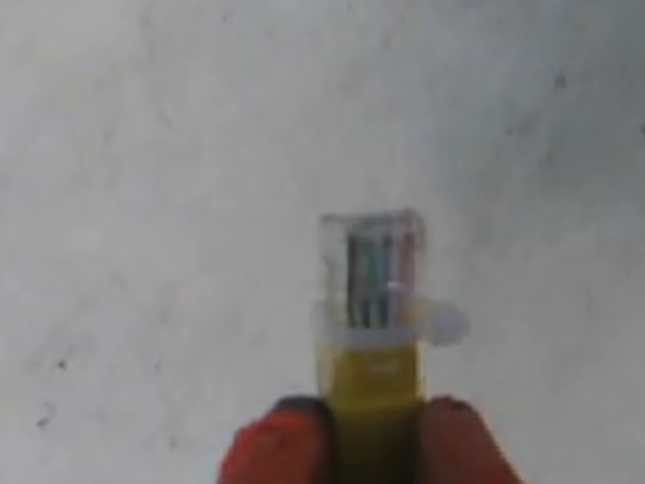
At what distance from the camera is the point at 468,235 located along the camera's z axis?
18.4 centimetres

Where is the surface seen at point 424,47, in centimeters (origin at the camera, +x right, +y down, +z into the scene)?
(1.8, -3.5, 18.4)

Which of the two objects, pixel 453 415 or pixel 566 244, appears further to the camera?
pixel 566 244

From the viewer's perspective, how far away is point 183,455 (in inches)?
7.07

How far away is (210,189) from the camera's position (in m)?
0.181

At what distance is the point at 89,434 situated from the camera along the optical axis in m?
0.179

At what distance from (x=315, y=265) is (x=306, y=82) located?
0.107 feet

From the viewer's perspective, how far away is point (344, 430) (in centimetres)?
11.6

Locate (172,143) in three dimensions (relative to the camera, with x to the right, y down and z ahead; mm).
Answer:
(-26, -17, 181)

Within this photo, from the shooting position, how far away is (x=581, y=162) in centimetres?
18.6

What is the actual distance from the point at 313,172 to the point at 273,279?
20mm

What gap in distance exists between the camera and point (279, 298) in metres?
0.181

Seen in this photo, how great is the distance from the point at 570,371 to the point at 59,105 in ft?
0.333

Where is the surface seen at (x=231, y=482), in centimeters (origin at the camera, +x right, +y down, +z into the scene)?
(-0.8, 2.2, 9.5)

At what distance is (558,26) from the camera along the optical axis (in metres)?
0.186

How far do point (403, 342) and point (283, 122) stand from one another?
0.250 feet

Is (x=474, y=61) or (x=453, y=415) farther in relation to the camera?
(x=474, y=61)

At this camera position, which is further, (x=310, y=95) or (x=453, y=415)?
(x=310, y=95)

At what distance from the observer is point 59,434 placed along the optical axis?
0.178 m

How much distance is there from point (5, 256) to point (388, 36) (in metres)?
0.077
